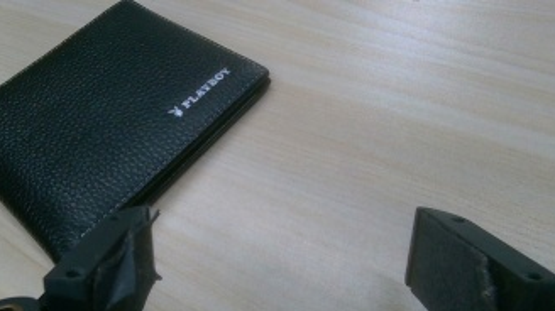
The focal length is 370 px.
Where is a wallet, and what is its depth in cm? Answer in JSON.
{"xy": [87, 132], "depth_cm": 15.1}
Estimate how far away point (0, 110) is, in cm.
16.3
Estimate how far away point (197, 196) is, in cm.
14.7
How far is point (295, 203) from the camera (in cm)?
13.9
